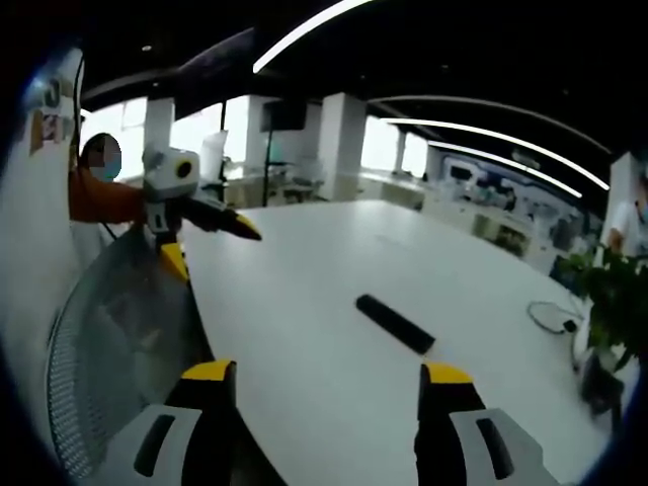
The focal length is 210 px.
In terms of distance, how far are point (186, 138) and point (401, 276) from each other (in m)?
3.581

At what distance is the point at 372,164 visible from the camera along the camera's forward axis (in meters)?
4.375

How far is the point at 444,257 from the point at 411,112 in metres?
4.783

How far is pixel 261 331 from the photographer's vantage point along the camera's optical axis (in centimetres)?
28.5

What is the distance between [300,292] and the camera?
0.381 m

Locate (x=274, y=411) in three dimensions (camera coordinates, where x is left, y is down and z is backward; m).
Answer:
(0.053, 0.164, -0.181)

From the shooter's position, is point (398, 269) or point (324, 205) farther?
point (324, 205)

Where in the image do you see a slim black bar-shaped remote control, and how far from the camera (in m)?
(395, 323), 0.317 m

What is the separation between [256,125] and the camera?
312.4 cm

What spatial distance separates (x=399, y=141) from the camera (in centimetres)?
450.4

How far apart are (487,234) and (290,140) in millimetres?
3661

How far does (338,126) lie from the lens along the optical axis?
3.340 m

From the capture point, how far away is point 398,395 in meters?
0.210

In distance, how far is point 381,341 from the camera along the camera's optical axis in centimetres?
29.2

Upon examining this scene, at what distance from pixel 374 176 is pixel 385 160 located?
1.420m

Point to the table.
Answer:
[304,294]

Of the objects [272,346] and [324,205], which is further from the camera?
[324,205]

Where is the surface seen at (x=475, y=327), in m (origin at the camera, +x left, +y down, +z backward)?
(-0.291, 0.135, -0.323)

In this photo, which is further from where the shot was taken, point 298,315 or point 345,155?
point 345,155
